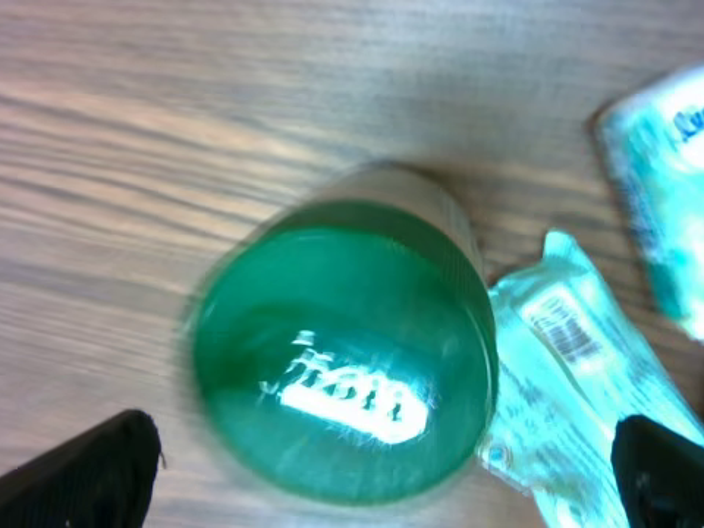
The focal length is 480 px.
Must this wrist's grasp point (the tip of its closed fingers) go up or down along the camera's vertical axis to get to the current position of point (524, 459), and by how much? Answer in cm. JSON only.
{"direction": "down", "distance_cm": 3.3}

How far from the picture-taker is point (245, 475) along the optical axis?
21.7cm

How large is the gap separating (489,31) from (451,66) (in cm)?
1.5

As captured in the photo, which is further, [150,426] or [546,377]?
[546,377]

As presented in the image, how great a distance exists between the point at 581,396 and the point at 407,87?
0.115 metres

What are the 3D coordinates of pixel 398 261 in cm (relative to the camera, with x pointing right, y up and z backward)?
(0.8, 0.0, -8.5)

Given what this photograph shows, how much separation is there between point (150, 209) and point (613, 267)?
169mm

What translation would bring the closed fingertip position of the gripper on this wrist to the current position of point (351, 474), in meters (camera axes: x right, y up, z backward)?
(-0.007, -0.011, -0.008)

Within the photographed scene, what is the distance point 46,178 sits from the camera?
0.189 meters

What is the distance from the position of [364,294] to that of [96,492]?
54 mm

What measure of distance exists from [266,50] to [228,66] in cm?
1.4

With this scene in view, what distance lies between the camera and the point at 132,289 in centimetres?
19.7

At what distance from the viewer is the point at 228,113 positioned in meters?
0.167

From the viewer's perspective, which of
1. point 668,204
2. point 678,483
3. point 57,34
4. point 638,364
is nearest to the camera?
point 678,483

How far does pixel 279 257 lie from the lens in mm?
89

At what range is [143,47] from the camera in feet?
0.542

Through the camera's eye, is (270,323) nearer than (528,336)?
Yes

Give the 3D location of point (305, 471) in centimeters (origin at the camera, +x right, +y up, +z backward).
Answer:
(-1.0, -4.5, -10.5)

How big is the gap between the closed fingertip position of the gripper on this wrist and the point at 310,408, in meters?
0.017

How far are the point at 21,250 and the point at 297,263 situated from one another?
0.167 meters

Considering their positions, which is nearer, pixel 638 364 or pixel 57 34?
pixel 638 364

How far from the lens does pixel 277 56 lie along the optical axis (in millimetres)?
157

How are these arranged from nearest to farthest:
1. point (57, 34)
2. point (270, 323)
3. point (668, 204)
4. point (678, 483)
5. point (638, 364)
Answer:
1. point (678, 483)
2. point (270, 323)
3. point (668, 204)
4. point (638, 364)
5. point (57, 34)

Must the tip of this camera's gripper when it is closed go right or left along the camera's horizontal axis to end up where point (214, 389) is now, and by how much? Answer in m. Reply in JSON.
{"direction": "left", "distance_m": 0.036}

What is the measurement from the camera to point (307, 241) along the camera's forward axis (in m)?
0.087

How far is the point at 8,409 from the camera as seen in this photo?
23.1 cm

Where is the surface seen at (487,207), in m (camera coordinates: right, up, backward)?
(0.046, 0.019, -0.159)
